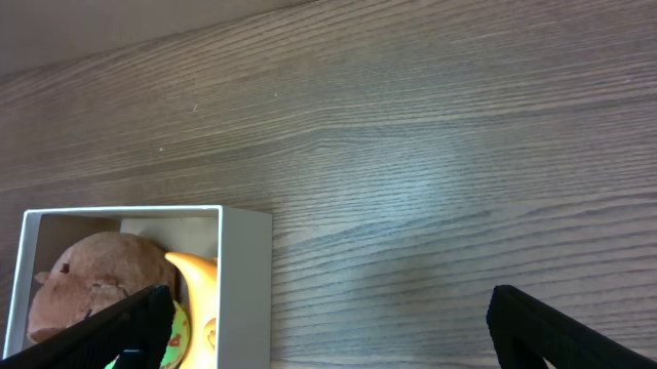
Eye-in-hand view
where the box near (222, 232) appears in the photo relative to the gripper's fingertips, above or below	above
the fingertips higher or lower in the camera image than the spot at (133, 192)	lower
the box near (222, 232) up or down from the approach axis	down
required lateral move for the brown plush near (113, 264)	left
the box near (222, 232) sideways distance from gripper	left 0.08 m
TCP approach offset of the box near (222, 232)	0.13 m
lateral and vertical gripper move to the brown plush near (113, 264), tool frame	left 0.18 m, down 0.11 m
